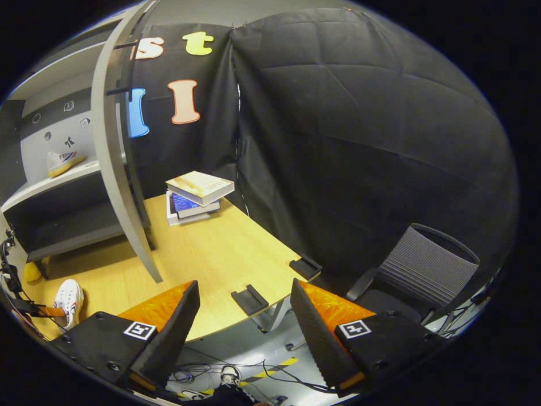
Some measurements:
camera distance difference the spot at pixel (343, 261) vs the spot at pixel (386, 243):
161 millimetres.
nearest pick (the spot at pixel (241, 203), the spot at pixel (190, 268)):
The spot at pixel (190, 268).
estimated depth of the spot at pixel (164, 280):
366 millimetres.
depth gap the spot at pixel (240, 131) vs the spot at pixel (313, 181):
217 millimetres.
